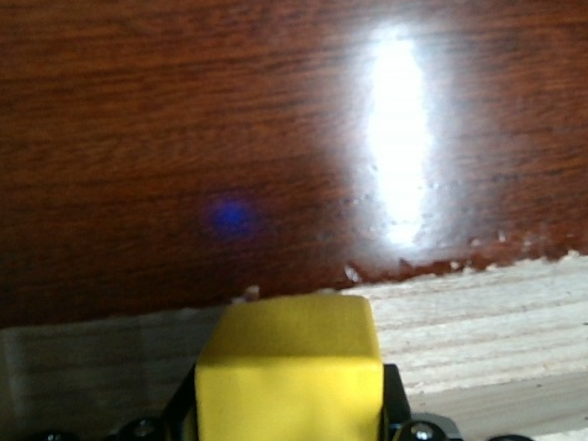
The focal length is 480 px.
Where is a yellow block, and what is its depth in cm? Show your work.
Location: (290, 367)
Opposite edges: (198, 402), (381, 402)
Size in the image = 381 - 198 = 183 px
Physical size: about 4.7 cm
Distance = focal length * physical size / size in the image = 480 * 4.7 / 183 = 12.3 cm
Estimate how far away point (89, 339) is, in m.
0.181
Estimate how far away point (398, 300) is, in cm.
19.3
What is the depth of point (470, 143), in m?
0.102
